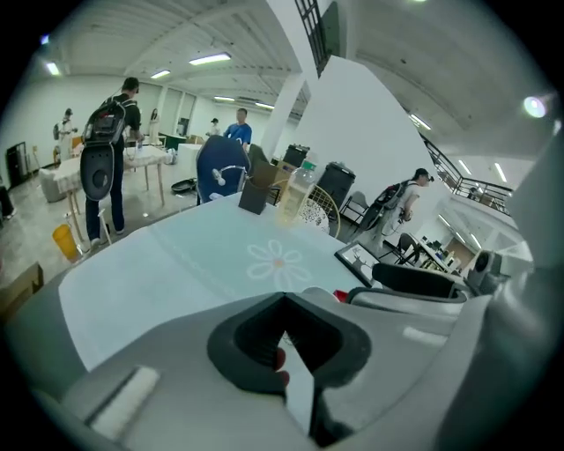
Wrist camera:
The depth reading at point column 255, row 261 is 277 mm.
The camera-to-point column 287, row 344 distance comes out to 161 mm.
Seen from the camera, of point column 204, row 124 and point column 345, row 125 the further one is point column 204, row 124.
